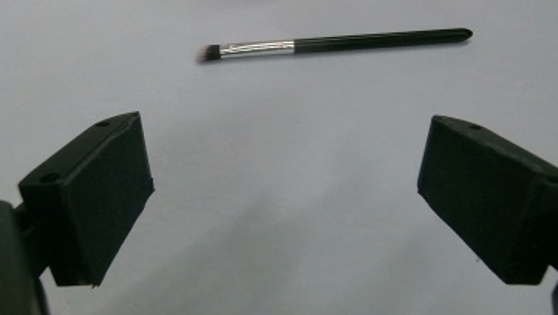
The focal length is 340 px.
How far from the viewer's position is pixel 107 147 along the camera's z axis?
77 millimetres

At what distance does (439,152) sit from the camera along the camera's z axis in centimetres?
9.2

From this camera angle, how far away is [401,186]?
14.8 cm

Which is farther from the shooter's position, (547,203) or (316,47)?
(316,47)

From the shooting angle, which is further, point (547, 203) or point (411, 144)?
point (411, 144)

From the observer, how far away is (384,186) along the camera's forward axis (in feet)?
0.484

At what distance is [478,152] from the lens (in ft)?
0.263

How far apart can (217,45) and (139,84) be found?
47mm

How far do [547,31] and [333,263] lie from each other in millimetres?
194

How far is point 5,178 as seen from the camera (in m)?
0.145

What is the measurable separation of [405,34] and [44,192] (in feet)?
0.625

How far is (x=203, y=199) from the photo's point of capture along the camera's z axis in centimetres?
14.2

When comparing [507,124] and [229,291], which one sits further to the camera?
[507,124]

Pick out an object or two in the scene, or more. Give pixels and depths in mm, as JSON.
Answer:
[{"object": "brush", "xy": [336, 44], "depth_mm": 189}]

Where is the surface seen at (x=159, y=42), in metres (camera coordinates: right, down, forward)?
(-0.069, -0.067, 0.193)

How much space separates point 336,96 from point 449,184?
0.308ft

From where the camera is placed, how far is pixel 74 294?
0.120 m

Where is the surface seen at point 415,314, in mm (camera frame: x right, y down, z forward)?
(49, 56, 120)
